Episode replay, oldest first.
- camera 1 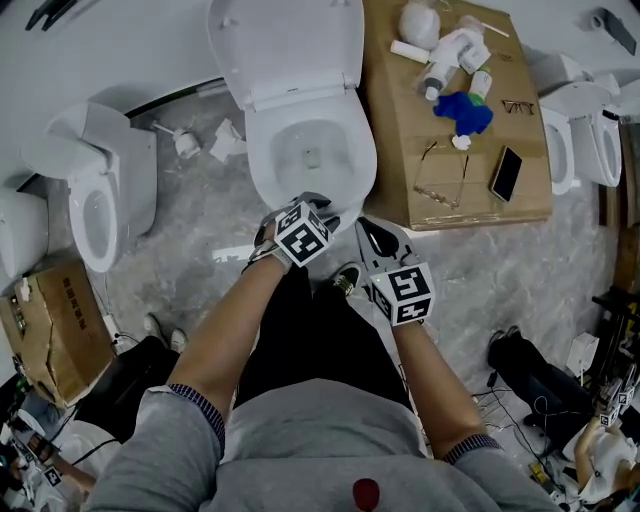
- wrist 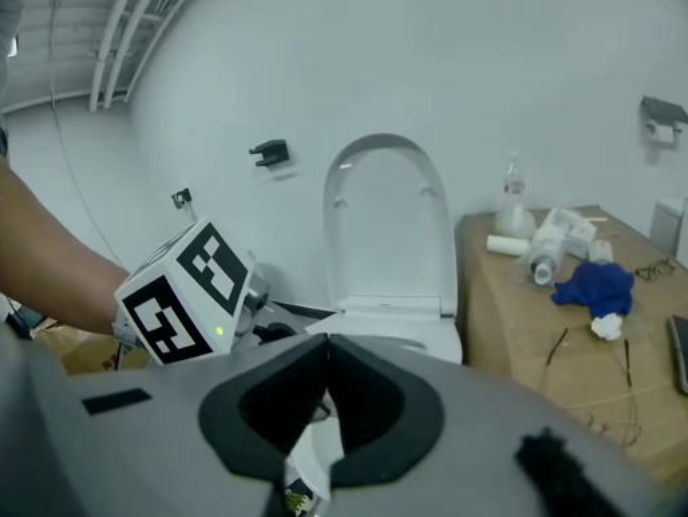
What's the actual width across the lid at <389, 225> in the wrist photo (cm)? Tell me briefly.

36.1 cm or so.

